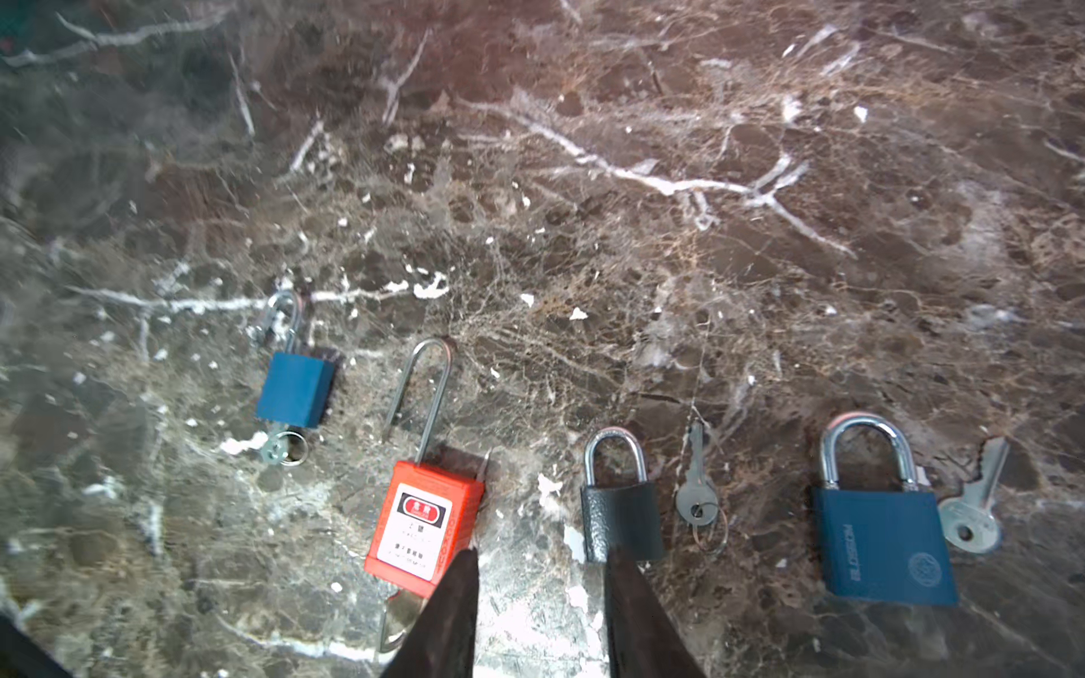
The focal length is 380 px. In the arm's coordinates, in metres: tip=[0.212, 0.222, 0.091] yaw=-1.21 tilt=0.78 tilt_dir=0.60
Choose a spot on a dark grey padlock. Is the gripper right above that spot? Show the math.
Dark grey padlock: pixel (619, 509)
Going straight down, the gripper lands at: (575, 525)
Gap right in the picture ~ 0.020 m
Gap up in the picture ~ 0.007 m
Picture right, in the arm's axes = (cos(yaw), sin(yaw)) = (cos(-1.21), sin(-1.21)) = (0.353, -0.936)
Picture up, in the arm's axes = (-sin(yaw), cos(yaw)) = (0.936, 0.353)
Move = gap right * picture right + gap up * picture up = 0.020 * (0.353, -0.936) + 0.007 * (0.936, 0.353) = (0.014, -0.016) m
Goal = tip + move = (0.212, 0.222) + (0.014, -0.016) = (0.226, 0.206) m
Distance to move = sqrt(0.014**2 + (-0.016)**2) = 0.021 m
Lined up (within 0.02 m)? 0.021 >= 0.02, so no
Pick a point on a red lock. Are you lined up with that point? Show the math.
Red lock: pixel (431, 502)
Going straight down, the gripper lands at: (575, 525)
Gap right in the picture ~ -0.059 m
Gap up in the picture ~ 0.011 m
Picture right, in the arm's axes = (cos(yaw), sin(yaw)) = (cos(-1.21), sin(-1.21)) = (0.353, -0.936)
Picture up, in the arm's axes = (-sin(yaw), cos(yaw)) = (0.936, 0.353)
Move = gap right * picture right + gap up * picture up = -0.059 * (0.353, -0.936) + 0.011 * (0.936, 0.353) = (-0.011, 0.059) m
Goal = tip + move = (0.212, 0.222) + (-0.011, 0.059) = (0.201, 0.281) m
Distance to move = sqrt((-0.011)**2 + 0.059**2) = 0.060 m
Lined up (within 0.02 m)? 0.060 >= 0.02, so no
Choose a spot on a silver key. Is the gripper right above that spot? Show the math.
Silver key: pixel (970, 526)
Going straight down, the gripper lands at: (575, 525)
Gap right in the picture ~ 0.146 m
Gap up in the picture ~ 0.003 m
Picture right, in the arm's axes = (cos(yaw), sin(yaw)) = (cos(-1.21), sin(-1.21)) = (0.353, -0.936)
Picture up, in the arm's axes = (-sin(yaw), cos(yaw)) = (0.936, 0.353)
Move = gap right * picture right + gap up * picture up = 0.146 * (0.353, -0.936) + 0.003 * (0.936, 0.353) = (0.054, -0.136) m
Goal = tip + move = (0.212, 0.222) + (0.054, -0.136) = (0.266, 0.086) m
Distance to move = sqrt(0.054**2 + (-0.136)**2) = 0.146 m
Lined up (within 0.02 m)? 0.146 >= 0.02, so no
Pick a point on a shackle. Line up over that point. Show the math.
Shackle: pixel (849, 420)
Going straight down, the gripper lands at: (575, 525)
Gap right in the picture ~ 0.110 m
Gap up in the picture ~ 0.039 m
Picture right, in the arm's axes = (cos(yaw), sin(yaw)) = (cos(-1.21), sin(-1.21)) = (0.353, -0.936)
Picture up, in the arm's axes = (-sin(yaw), cos(yaw)) = (0.936, 0.353)
Move = gap right * picture right + gap up * picture up = 0.110 * (0.353, -0.936) + 0.039 * (0.936, 0.353) = (0.075, -0.089) m
Goal = tip + move = (0.212, 0.222) + (0.075, -0.089) = (0.287, 0.133) m
Distance to move = sqrt(0.075**2 + (-0.089)**2) = 0.116 m
Lined up before the move (within 0.02 m)? 0.116 >= 0.02, so no
